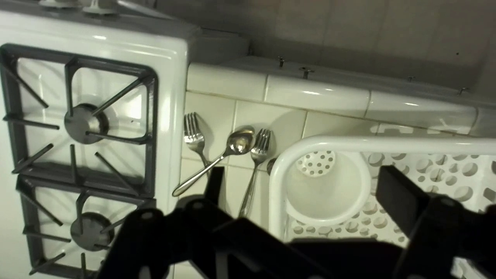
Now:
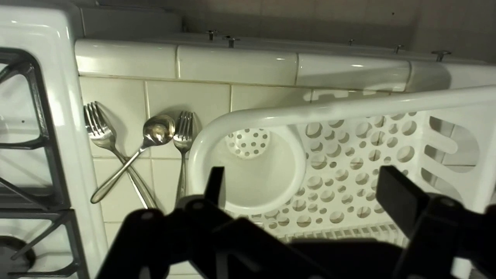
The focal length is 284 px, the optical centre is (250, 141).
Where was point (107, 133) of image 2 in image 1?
[199, 139]
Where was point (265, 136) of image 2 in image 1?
[330, 159]
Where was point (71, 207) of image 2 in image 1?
[154, 196]
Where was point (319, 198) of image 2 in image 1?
[372, 223]
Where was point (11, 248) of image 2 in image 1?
[99, 224]
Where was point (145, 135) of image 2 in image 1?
[229, 145]
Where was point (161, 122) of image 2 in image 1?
[246, 135]
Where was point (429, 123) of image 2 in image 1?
[491, 168]
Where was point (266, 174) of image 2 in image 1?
[329, 193]
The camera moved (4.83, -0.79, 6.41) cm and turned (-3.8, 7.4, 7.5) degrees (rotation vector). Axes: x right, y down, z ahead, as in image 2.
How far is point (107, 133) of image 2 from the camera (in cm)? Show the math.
Same point in image 1: (199, 139)
Lens distortion: small
Corrected for the turn = (199, 139) rotated by (3.8, -7.4, -7.5) degrees = (159, 129)
Shift in x = 159 - 107 = 52 px
Pixels from centre = 159 - 250 = -91 px
Depth = (focal length * move right - pixels from centre * move ahead) / shift = (284 * 4.83 - (-91) * 6.41) / 52 = (1371.72 - (-583.31)) / 52 = 1955.03 / 52 = 37.6 cm
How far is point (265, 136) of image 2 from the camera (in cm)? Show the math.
Same point in image 1: (330, 159)
Lens distortion: small
Corrected for the turn = (330, 159) rotated by (3.8, -7.4, -7.5) degrees = (292, 132)
Shift in x = 292 - 265 = 27 px
Pixels from centre = 292 - 250 = 42 px
Depth = (focal length * move right - pixels from centre * move ahead) / shift = (284 * 4.83 - 42 * 6.41) / 27 = (1371.72 - 269.22) / 27 = 1102.5 / 27 = 40.8 cm
